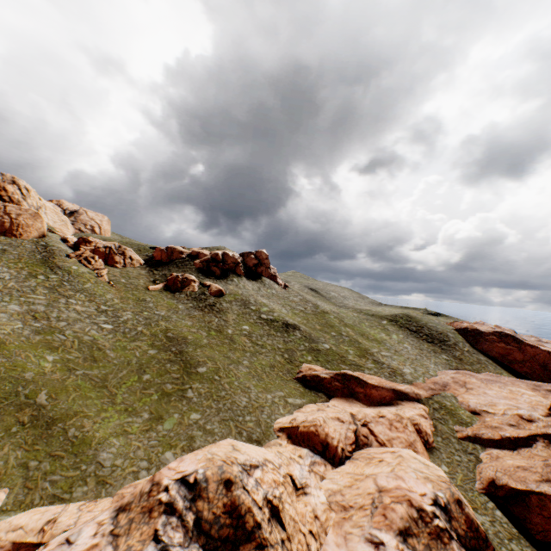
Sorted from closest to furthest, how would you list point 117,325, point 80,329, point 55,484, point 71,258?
point 55,484 → point 80,329 → point 117,325 → point 71,258

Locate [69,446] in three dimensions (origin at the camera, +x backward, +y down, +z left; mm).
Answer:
(-21359, 13249, 15986)

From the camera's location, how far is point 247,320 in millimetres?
49969

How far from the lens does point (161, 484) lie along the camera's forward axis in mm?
15773

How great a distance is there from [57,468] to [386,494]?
2380 centimetres

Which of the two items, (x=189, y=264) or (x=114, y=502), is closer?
(x=114, y=502)

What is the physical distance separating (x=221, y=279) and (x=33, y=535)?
156ft

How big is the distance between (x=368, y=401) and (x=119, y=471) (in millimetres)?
29085

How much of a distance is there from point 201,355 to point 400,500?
26.1 metres

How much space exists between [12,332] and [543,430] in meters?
61.0

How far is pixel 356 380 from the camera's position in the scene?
3775cm

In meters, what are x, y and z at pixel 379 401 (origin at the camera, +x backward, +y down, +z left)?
(-36.97, 16.92, -13.92)

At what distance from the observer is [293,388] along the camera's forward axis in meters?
36.4

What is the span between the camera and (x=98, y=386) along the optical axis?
27.6 metres

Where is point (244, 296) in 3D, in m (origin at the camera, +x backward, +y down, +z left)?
(-57.34, 4.39, 6.36)

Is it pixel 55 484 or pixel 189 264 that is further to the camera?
pixel 189 264

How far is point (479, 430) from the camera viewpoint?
112ft

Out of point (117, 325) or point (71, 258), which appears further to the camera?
point (71, 258)

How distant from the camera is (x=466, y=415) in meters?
37.8

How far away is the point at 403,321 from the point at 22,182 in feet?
330

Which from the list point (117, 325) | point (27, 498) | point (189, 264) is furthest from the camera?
point (189, 264)

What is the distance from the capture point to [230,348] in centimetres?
4094

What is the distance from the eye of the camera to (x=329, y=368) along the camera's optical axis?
43031 millimetres
